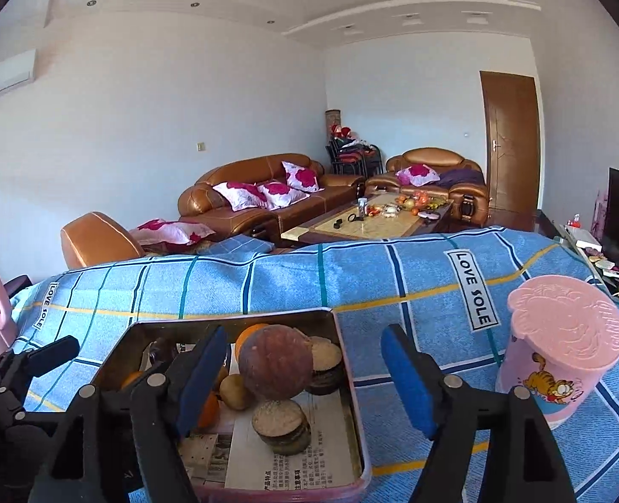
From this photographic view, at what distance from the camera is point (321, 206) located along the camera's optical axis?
260.2 cm

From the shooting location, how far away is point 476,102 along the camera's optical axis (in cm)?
278.4

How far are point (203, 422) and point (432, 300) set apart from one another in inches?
8.89

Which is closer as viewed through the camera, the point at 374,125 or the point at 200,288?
the point at 200,288

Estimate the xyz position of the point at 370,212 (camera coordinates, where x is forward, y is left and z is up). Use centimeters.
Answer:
(172.8, -41.1, 26.2)

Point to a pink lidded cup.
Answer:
[559, 348]

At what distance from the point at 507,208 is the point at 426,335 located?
13.676 ft

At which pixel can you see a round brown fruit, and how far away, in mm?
[275,363], 141 mm

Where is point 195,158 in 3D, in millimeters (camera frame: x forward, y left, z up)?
(2411, 1177, 970)

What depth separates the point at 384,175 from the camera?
3240 millimetres

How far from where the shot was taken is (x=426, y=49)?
110.90 inches

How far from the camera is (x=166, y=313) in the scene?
0.856 ft

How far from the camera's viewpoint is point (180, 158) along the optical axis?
7.479 ft

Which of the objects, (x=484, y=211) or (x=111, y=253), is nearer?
(x=111, y=253)

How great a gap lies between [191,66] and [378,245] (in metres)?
3.000

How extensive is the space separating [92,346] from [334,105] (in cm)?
465.9

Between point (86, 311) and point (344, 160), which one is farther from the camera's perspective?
point (344, 160)

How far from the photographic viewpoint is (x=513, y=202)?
301.5 centimetres

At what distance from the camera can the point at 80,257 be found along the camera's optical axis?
805 millimetres
